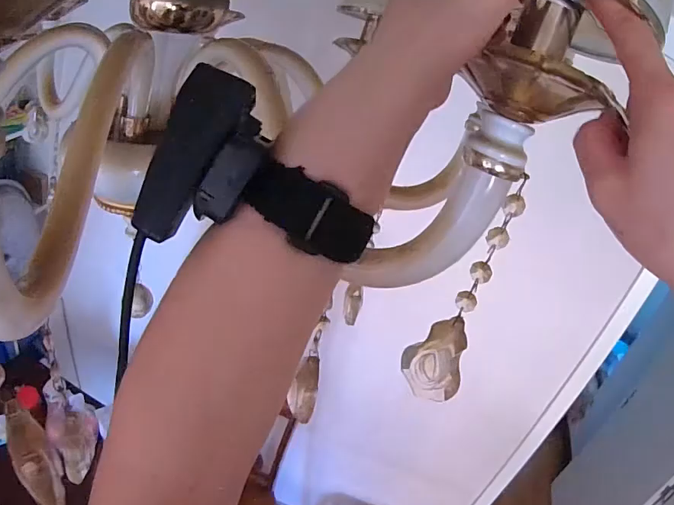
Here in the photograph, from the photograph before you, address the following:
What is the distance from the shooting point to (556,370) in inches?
53.16

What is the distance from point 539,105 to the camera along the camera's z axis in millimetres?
228

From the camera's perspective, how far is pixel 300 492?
85.54 inches

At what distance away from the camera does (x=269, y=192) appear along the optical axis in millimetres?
182

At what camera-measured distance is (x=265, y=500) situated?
1.961m

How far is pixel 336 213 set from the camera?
18.8 centimetres
